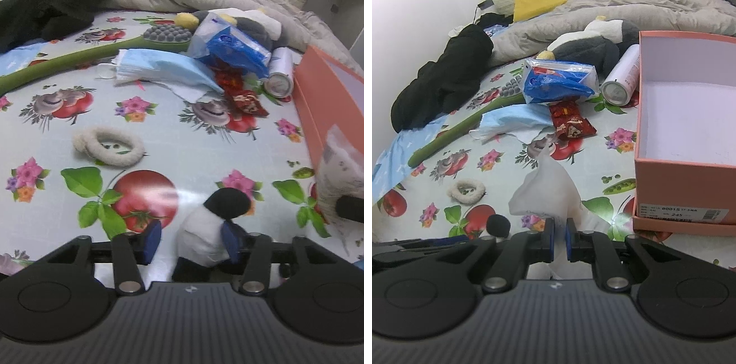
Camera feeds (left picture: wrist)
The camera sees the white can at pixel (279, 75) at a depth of 329 mm.
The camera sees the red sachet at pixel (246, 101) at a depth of 287 mm.
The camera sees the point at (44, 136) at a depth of 225 mm.
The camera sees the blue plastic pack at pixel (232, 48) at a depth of 267 mm.
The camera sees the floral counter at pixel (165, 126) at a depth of 267 mm.
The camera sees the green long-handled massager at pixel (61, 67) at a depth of 289 mm.
